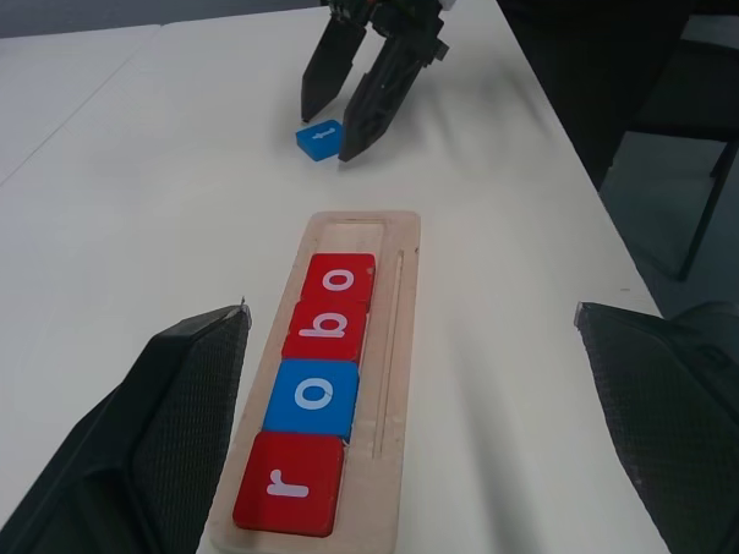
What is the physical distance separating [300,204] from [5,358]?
158 mm

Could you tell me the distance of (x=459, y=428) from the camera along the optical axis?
0.561 ft

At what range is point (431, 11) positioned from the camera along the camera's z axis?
0.268 meters

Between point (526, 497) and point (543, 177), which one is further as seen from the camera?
point (543, 177)

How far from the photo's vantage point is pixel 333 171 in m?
0.299

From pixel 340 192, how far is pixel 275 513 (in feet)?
0.599

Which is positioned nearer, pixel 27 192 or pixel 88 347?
pixel 88 347

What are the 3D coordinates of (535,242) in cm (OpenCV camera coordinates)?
(8.2, -1.7, 23.8)

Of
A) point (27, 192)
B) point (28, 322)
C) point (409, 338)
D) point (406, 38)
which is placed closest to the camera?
point (409, 338)

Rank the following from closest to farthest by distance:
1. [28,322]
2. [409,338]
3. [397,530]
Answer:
[397,530] < [409,338] < [28,322]

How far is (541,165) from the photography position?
0.935ft

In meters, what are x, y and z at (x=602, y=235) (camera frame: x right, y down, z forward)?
(0.115, -0.021, 0.238)

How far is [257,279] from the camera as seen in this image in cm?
23.7

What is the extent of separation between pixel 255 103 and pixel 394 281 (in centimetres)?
23.6

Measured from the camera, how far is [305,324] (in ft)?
0.652

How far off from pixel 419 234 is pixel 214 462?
17.6 centimetres

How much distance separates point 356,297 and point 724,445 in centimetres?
15.5

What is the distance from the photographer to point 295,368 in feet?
0.601

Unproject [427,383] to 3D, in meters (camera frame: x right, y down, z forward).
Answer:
(0.022, 0.041, 0.186)

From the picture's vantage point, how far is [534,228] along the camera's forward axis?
24.6cm

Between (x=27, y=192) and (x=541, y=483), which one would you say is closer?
(x=541, y=483)

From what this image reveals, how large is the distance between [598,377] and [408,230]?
15.9 centimetres

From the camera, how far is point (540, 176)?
27.8cm
